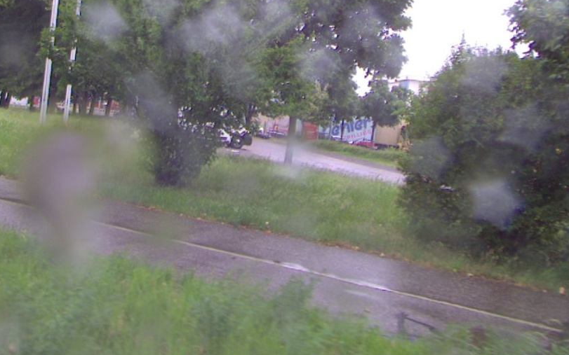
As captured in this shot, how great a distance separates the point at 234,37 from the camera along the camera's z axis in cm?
1309

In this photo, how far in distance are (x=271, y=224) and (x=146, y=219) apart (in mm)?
1813

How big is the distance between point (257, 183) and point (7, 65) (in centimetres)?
3763

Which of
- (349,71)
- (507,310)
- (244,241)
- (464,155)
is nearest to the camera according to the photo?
(507,310)

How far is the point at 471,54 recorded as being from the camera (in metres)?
9.86

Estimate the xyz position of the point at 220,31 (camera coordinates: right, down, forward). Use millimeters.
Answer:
(-1095, -2379, 11527)

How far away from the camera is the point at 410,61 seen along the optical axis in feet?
66.2

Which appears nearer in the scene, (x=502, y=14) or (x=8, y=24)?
(x=502, y=14)

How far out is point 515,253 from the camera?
10.7m

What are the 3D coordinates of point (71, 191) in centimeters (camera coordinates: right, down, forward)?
(-364, 23, 1152)

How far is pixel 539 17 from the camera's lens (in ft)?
29.1

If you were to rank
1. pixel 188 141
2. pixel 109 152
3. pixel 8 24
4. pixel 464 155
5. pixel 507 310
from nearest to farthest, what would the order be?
pixel 507 310
pixel 464 155
pixel 188 141
pixel 109 152
pixel 8 24

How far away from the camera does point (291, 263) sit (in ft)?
26.6

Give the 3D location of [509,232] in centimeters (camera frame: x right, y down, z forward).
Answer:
(287, 67, 944)

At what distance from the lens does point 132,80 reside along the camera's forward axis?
11312mm

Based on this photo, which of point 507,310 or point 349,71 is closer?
point 507,310

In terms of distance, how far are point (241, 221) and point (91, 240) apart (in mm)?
2922

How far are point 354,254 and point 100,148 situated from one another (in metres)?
9.89

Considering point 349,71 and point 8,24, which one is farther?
point 8,24

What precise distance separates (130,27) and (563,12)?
257 inches

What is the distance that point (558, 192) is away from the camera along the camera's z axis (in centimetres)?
961

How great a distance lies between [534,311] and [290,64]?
5.99 meters

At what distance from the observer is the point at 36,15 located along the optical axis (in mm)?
46733
